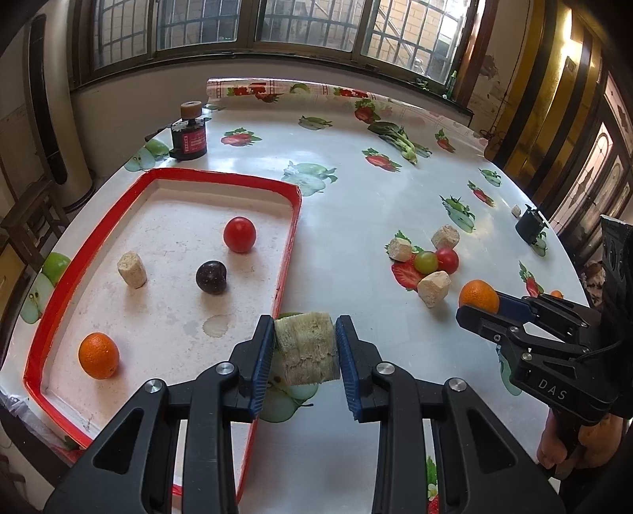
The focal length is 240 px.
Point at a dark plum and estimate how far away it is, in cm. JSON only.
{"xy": [211, 276], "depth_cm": 18.4}
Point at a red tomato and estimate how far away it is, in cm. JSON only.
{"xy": [239, 234], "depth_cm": 21.1}
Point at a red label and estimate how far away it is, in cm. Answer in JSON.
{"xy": [189, 136], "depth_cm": 30.8}
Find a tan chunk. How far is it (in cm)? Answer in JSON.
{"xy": [133, 269], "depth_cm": 17.0}
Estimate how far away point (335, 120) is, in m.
0.537
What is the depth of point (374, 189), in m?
0.345
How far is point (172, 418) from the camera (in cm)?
6.2
